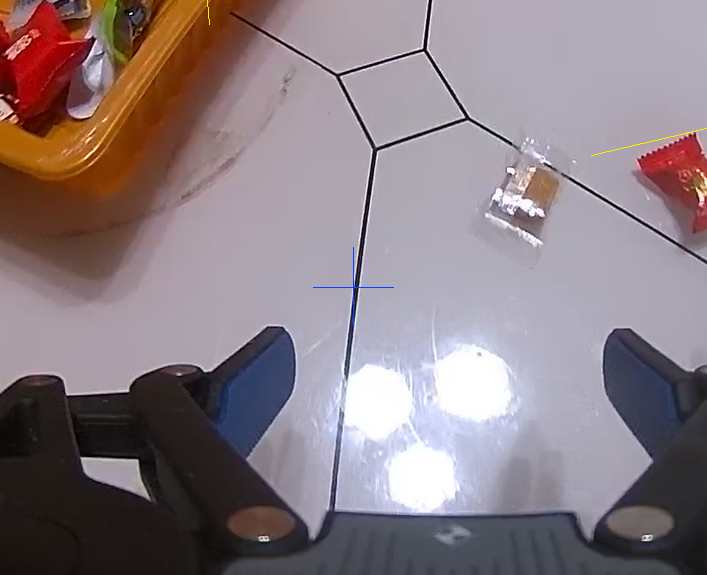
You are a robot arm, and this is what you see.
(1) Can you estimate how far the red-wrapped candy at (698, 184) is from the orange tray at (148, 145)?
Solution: 9.4 inches.
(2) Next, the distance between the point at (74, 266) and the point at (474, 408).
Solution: 6.5 inches.
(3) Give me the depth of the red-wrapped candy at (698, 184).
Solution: 9.5 inches.
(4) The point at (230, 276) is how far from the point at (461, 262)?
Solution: 3.5 inches.
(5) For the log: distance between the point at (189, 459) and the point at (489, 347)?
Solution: 6.7 inches.
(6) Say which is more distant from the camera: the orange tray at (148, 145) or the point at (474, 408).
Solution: The orange tray at (148, 145).
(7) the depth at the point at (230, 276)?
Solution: 9.7 inches.
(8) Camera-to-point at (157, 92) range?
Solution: 9.6 inches.
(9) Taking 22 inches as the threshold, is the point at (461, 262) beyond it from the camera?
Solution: No.
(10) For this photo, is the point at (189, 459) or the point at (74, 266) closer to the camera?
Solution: The point at (189, 459).
